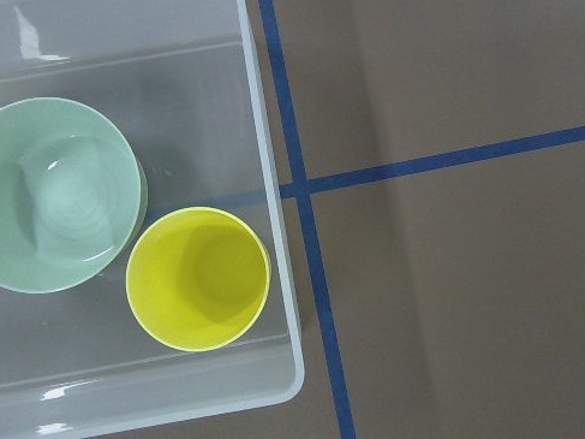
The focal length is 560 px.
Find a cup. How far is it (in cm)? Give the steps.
Position in the image: (60, 176)
Edge pixels: (61, 99), (61, 289)
Apparent size = 289 - 99 = 190 px
Physical size: about 12.4 cm
Distance from the camera = focal length * physical size / apparent size = 560 * 12.4 / 190 = 36.5 cm
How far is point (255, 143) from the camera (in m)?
0.393
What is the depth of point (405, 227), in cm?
39.1
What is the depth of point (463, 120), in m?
0.399
